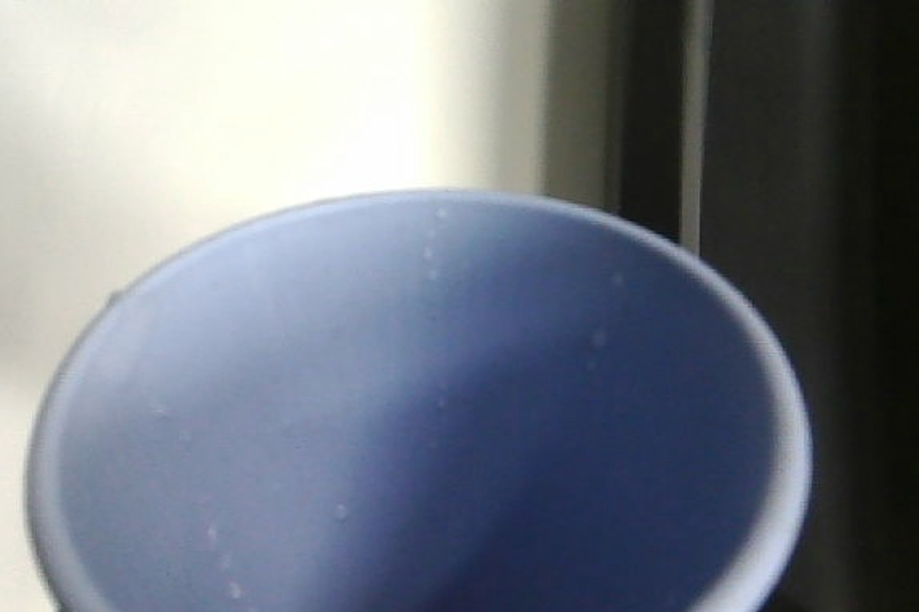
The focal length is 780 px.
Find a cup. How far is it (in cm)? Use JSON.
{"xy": [423, 479], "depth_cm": 15.3}
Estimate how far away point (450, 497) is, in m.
0.154
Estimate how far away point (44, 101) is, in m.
0.382
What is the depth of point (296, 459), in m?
0.140
